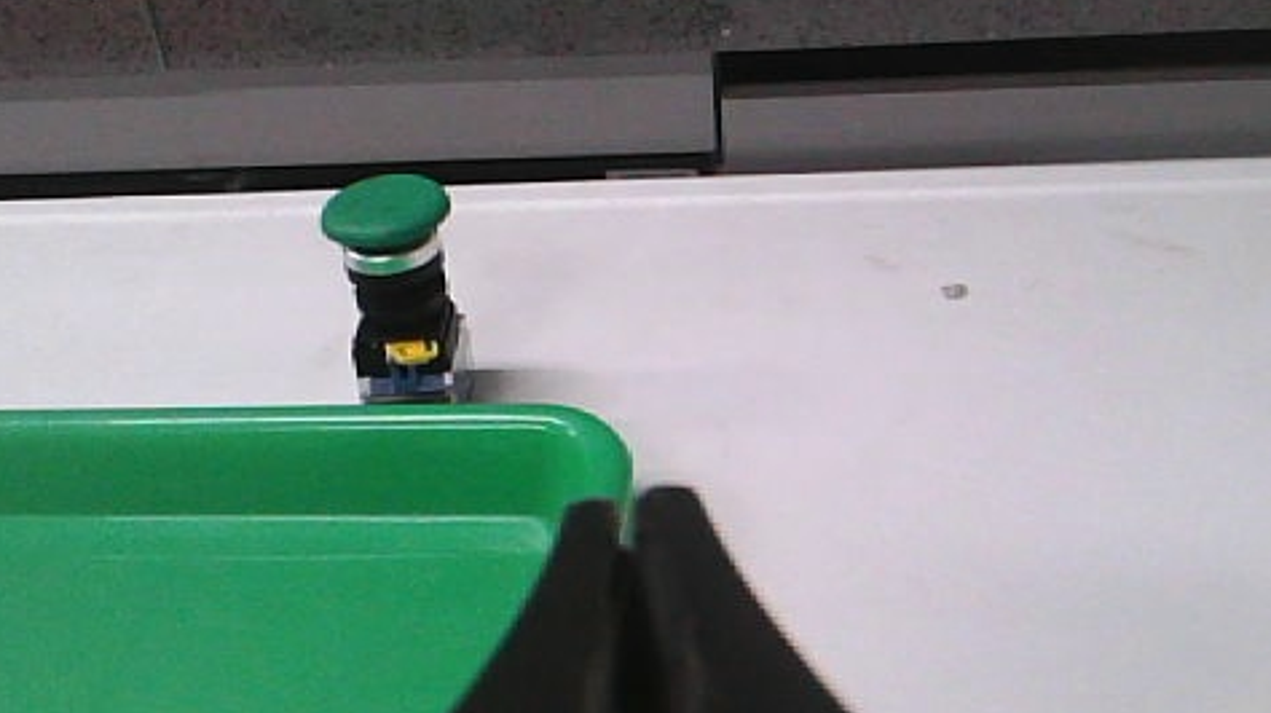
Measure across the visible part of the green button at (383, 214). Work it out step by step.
Actual span ≈ 3.6 cm
Endpoints: (323, 214), (446, 214)
Apparent span = 446 − 323 = 123 px
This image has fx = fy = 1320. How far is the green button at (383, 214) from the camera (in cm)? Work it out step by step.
Distance = focal length × actual span / apparent span = 1320 × 3.6 / 123 = 38.6 cm
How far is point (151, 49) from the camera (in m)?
0.54
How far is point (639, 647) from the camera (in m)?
0.09
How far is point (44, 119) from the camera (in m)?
0.57
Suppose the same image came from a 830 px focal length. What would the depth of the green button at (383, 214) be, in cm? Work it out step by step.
Distance = focal length × actual span / apparent span = 830 × 3.6 / 123 = 24.3 cm
